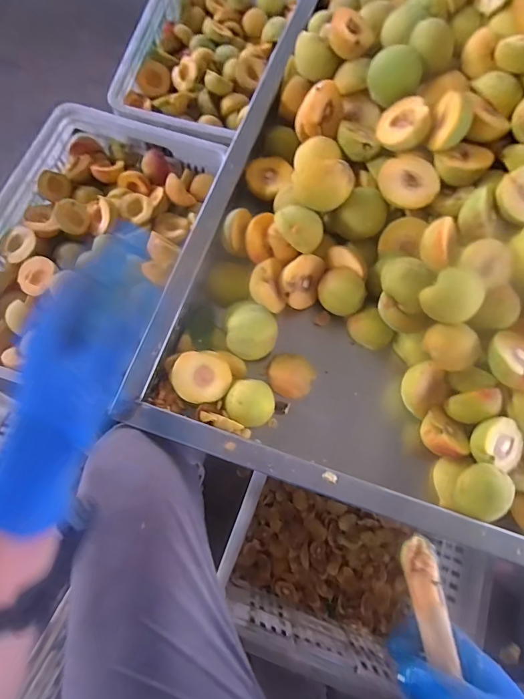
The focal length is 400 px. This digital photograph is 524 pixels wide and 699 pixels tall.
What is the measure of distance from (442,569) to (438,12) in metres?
0.80

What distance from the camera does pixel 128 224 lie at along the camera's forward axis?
72.7 centimetres

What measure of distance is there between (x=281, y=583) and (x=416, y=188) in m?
0.68

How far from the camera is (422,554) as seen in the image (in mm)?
305

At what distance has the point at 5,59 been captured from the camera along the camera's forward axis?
0.96 meters

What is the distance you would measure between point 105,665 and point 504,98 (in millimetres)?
730

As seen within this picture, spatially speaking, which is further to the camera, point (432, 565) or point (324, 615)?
point (324, 615)

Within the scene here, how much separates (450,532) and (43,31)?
1.31 meters

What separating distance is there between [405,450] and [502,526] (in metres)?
0.12

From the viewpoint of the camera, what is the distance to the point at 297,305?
501 mm

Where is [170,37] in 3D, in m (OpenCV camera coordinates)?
(-0.202, -0.687, 0.877)

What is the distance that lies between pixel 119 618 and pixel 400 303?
419 mm

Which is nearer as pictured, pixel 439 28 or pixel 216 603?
pixel 216 603

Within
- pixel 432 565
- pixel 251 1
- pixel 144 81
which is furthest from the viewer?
pixel 251 1

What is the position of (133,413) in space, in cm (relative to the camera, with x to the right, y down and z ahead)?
(-13.5, 6.8, 41.8)

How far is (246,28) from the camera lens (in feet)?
2.90

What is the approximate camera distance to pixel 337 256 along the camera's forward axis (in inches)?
19.12

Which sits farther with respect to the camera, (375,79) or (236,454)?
(375,79)

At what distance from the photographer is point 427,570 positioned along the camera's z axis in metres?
0.30

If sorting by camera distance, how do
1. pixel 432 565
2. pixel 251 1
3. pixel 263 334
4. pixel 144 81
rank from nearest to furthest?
pixel 432 565, pixel 263 334, pixel 144 81, pixel 251 1

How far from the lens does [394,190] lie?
1.610ft

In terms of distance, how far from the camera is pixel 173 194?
74.7 cm

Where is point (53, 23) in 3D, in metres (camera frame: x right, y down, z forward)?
(-0.500, -0.784, 0.958)
